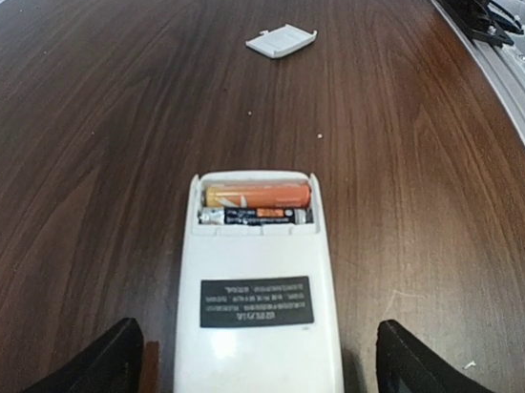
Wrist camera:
> the orange-copper battery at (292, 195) relative to the jaws, all three axes please
A rough figure will do.
1 cm to the right, 2 cm up, 5 cm forward.
